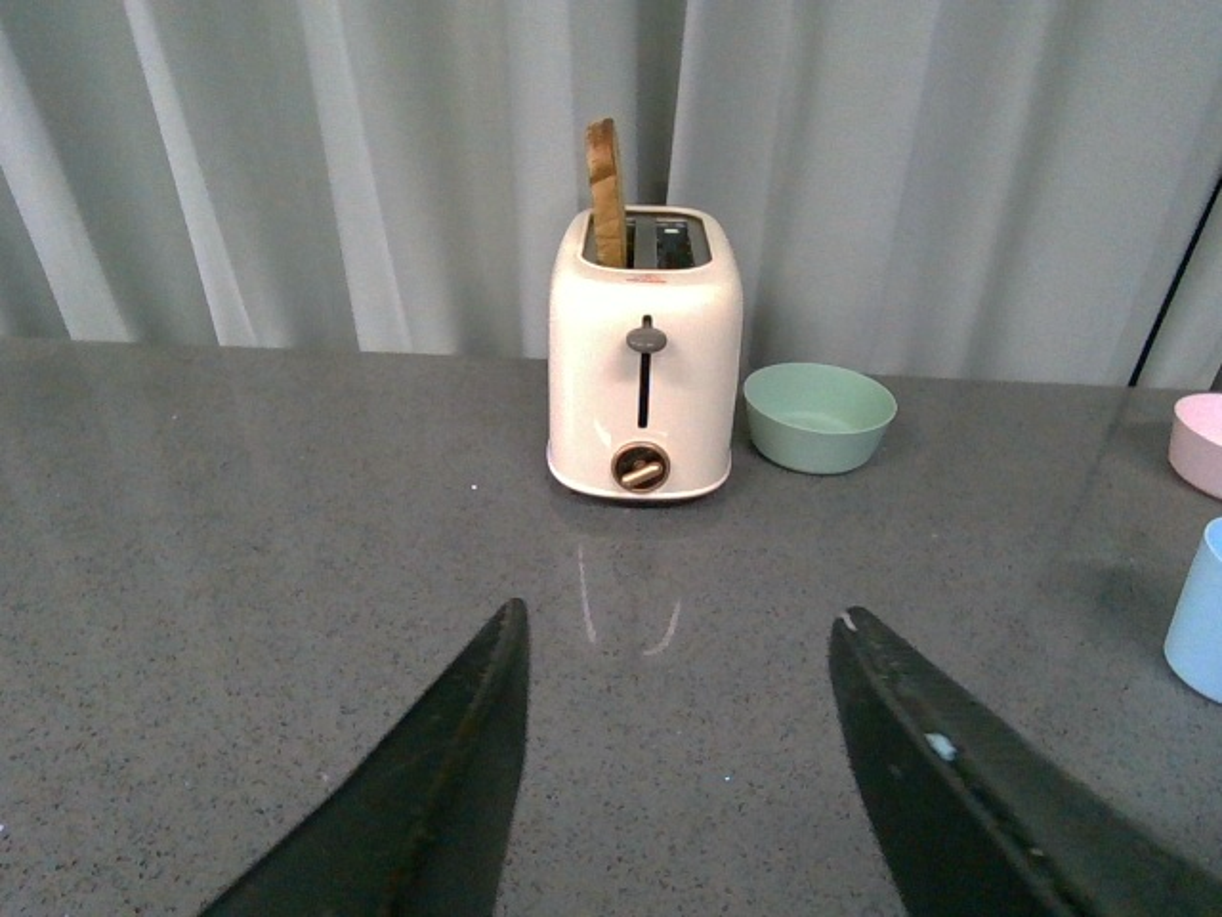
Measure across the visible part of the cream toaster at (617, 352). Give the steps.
Actual span ≈ 12.5 cm
Edge pixels: (548, 351), (739, 355)
Apparent span = √((739 - 548)² + (355 - 351)²) = 191 px
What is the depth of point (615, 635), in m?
0.442
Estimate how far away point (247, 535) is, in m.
0.519
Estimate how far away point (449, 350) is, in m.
0.785
